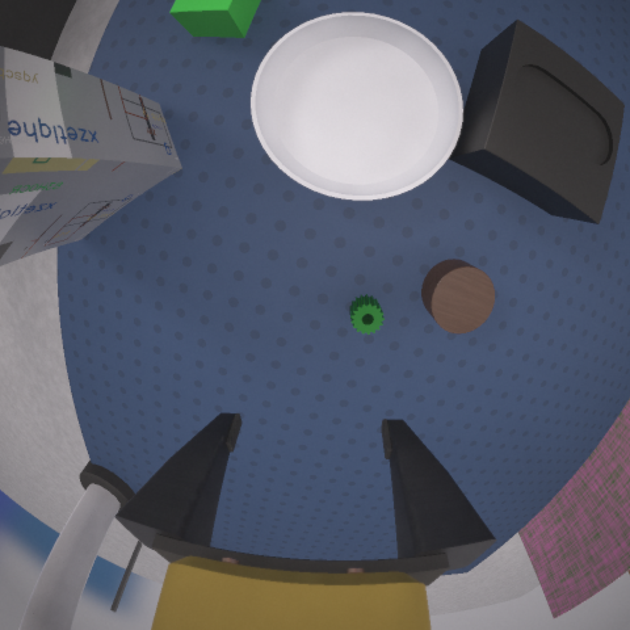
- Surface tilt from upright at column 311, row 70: 90°
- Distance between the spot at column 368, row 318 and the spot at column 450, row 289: 6cm
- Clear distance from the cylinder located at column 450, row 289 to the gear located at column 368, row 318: 3cm
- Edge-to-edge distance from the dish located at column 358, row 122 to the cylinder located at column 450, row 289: 5cm
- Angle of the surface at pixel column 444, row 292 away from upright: 89°
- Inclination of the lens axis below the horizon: 68°
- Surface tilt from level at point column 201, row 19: 90°
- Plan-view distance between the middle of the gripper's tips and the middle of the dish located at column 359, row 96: 16cm
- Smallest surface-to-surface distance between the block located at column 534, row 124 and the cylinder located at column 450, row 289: 6cm
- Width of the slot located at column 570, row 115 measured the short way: 4cm
